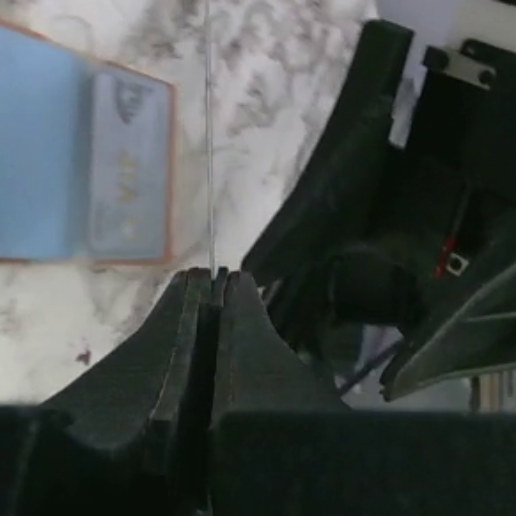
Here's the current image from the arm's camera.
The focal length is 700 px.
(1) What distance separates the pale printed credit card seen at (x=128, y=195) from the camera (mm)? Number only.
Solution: 356
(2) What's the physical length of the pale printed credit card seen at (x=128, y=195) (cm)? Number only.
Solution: 9.5
